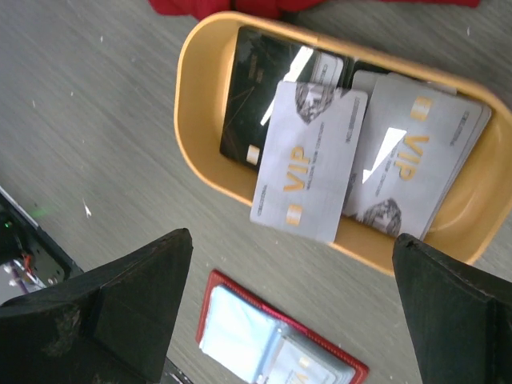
Before the grasp: does the tucked VIP card at (317, 119) fit within a 1.1 inches grip aperture?
[A] Yes
[B] No
Answer: [B] No
Camera-wise, the red card holder or the oval tan tray, which is closer?
[A] the oval tan tray
[B] the red card holder
Answer: [A] the oval tan tray
What is the maximum extent of the tucked VIP card at (317, 119)?
[A] 1.3 inches
[B] 3.3 inches
[C] 0.8 inches
[D] 2.1 inches
Answer: [B] 3.3 inches
How far off is the red card holder at (218, 279) from the tucked VIP card at (317, 119)?
[A] 13.1 inches
[B] 7.4 inches
Answer: [B] 7.4 inches
